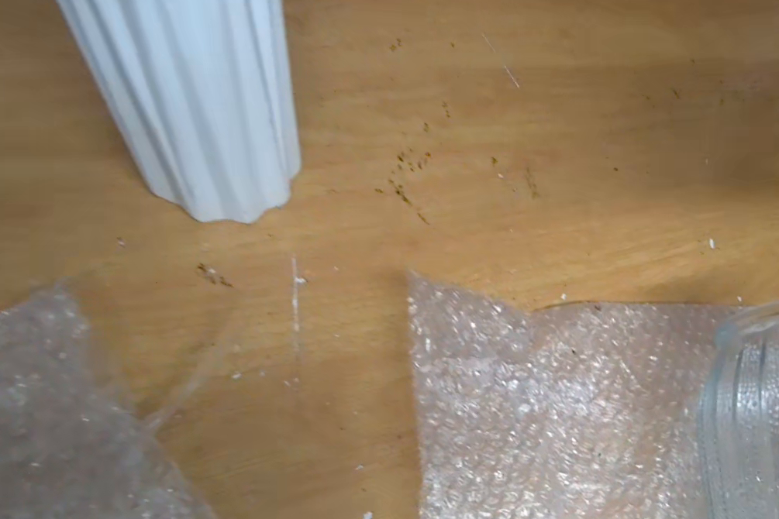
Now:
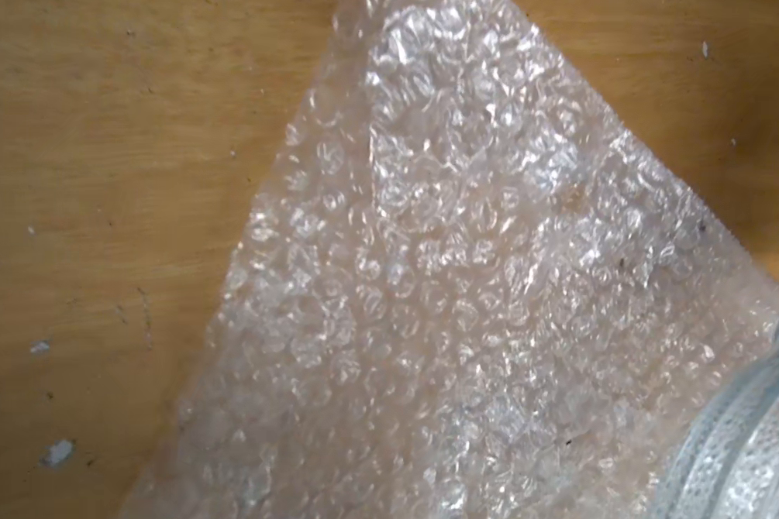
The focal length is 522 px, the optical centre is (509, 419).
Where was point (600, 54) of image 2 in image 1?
[635, 265]
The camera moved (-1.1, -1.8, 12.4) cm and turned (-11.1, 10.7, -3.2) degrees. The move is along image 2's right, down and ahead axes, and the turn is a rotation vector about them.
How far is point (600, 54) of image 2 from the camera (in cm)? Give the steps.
Match in image 1: (635, 265)
Lens distortion: small, but non-square pixels can throw off triangulation
Depth by eye ≈ 23.2 cm
